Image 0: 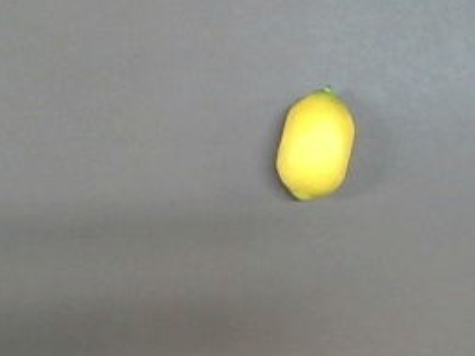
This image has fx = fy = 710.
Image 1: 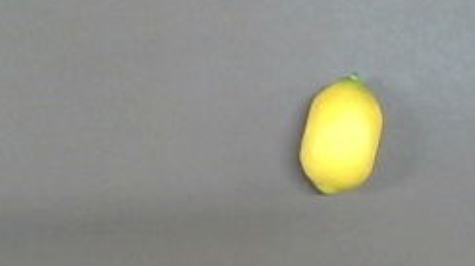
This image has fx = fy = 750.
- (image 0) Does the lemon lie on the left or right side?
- Right.
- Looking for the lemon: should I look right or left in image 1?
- Right.
